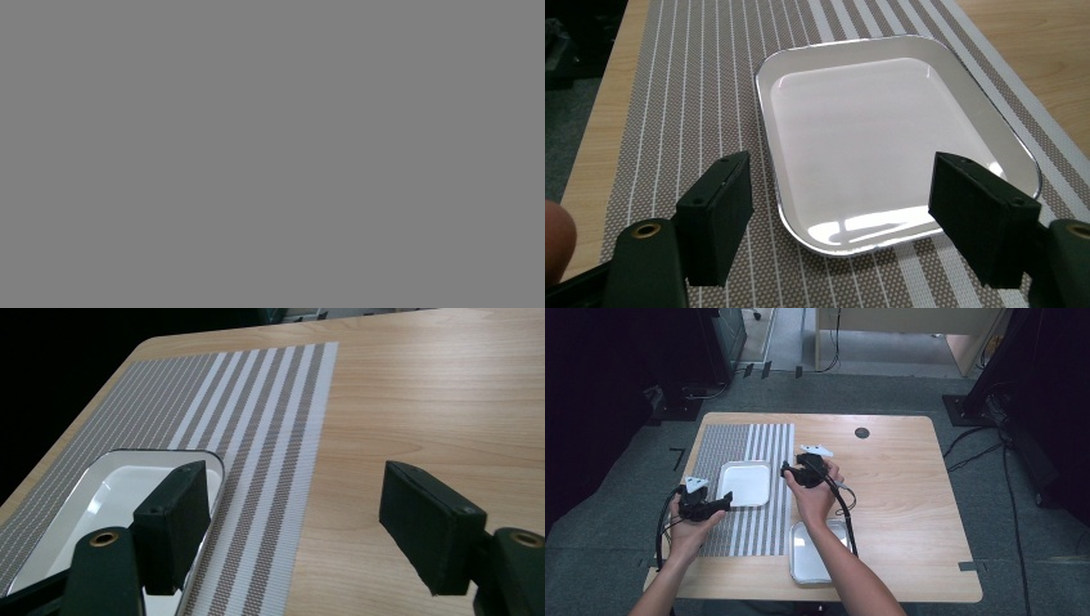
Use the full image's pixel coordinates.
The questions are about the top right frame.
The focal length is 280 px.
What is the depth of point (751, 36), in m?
0.240
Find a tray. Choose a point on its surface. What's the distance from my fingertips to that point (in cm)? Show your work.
Where the fingertips would meet: at (841, 172), depth ≈ 11.4 cm
Tray: at (880, 135), depth ≈ 19.0 cm
Forward = object depth − fingertip depth = 19.0 − 11.4 = 7.6 cm
Right of the fingertips ≈ 3.3 cm
Down from the fingertips ≈ -2.0 cm
Straight-line distance = √(forward² + right² + down²) = √(7.6² + 3.3² + (-2.0)²) = 8.5 cm
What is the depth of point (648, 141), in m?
0.179
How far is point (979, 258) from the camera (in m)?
0.072
